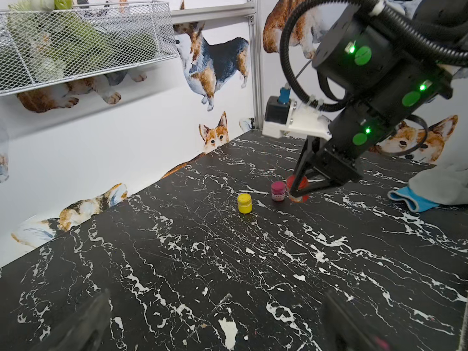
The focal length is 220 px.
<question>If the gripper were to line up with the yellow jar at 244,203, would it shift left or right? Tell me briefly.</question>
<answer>Pretty sure it's right.</answer>
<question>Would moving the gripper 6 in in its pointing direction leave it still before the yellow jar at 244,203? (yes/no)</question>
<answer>Yes.</answer>
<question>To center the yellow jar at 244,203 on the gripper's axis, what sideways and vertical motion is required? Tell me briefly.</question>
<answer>The gripper should go 2.5 in right and 7.2 in down.</answer>
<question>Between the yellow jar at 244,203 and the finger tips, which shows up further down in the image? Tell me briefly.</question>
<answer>In the image, the finger tips appear further down.</answer>
